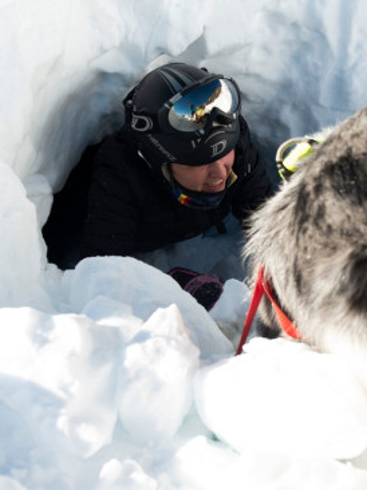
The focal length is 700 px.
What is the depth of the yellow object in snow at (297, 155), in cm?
225.8
